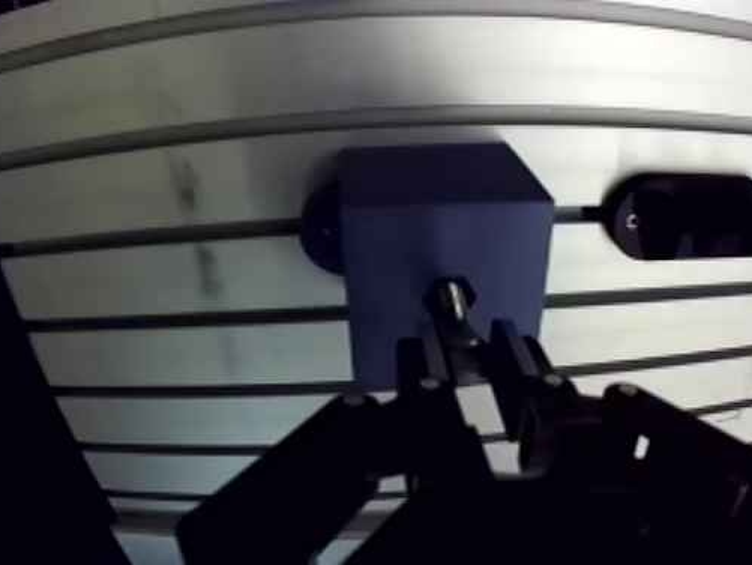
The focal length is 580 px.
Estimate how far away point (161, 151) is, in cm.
24.9
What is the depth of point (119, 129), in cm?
24.3
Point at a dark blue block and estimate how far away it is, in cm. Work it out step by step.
Pixel: (446, 205)
Endpoints: (346, 270), (547, 260)
Span in the image = sqrt((547 - 346)^2 + (270 - 260)^2) = 201 px
True span ≈ 7.3 cm
Distance = focal length * true span / span in the image = 580 * 7.3 / 201 = 21.1 cm
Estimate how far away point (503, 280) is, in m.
0.21
